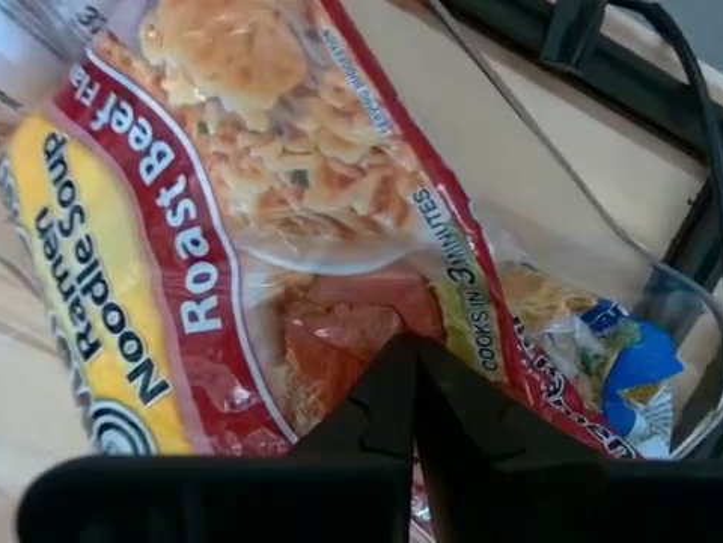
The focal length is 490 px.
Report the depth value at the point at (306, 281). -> 4 inches.
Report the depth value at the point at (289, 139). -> 4 inches.
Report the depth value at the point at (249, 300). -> 4 inches.
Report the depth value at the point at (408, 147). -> 4 inches.
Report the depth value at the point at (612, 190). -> 10 inches.
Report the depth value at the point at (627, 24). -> 10 inches.
